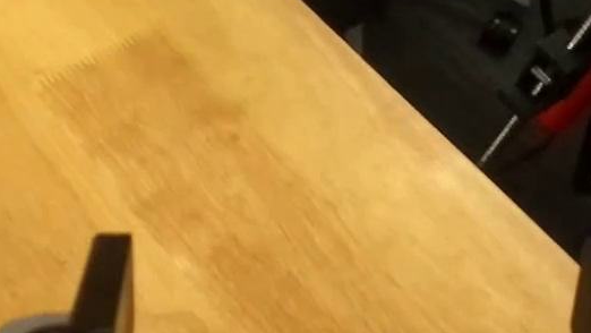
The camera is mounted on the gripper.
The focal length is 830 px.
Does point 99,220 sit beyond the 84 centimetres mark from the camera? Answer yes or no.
no
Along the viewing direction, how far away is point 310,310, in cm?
It's about 33.9 centimetres away.
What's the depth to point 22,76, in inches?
14.7 inches, roughly.
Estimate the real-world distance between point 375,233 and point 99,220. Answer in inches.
4.7 inches
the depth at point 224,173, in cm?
Somewhere near 36.7 centimetres.
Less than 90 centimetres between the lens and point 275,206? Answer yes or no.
yes
